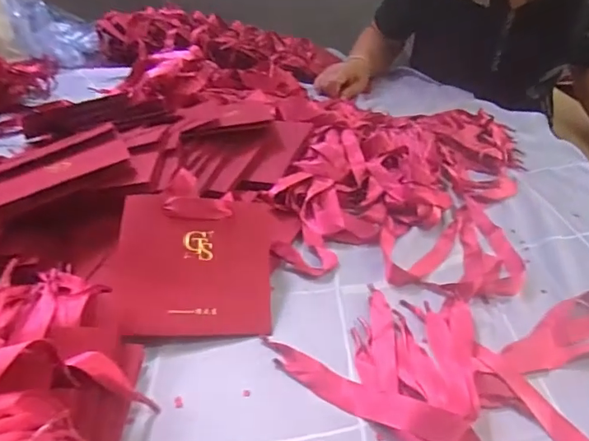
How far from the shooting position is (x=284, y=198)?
58.2cm

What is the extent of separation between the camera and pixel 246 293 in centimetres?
45.7

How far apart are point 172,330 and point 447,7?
0.929 m

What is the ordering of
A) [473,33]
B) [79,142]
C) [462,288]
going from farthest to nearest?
[473,33]
[79,142]
[462,288]

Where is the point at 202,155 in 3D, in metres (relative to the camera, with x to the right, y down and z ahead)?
(-0.120, -0.085, 0.630)

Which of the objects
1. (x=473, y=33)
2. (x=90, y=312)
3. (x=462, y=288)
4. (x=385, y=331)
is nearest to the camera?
(x=90, y=312)

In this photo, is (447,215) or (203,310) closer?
(203,310)

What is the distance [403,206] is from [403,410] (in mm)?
288

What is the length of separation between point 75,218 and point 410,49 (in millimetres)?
906

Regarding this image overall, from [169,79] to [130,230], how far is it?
415mm

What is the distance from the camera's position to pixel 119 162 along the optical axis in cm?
51.9

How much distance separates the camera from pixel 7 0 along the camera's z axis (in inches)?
40.56

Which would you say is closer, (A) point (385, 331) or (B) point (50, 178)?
(A) point (385, 331)

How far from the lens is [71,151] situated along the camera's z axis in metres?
0.565

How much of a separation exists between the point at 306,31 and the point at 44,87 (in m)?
0.814

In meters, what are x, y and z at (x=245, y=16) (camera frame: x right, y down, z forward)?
(-0.144, -0.600, 1.405)

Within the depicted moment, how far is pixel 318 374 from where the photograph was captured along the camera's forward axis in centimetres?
39.6

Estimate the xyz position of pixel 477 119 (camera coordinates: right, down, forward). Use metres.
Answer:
(0.326, -0.180, 0.818)

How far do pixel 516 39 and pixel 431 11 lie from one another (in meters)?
0.202

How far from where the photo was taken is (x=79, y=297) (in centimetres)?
38.9

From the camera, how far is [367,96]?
0.975m

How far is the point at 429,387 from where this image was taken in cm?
38.1

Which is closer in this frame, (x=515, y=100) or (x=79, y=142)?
(x=79, y=142)
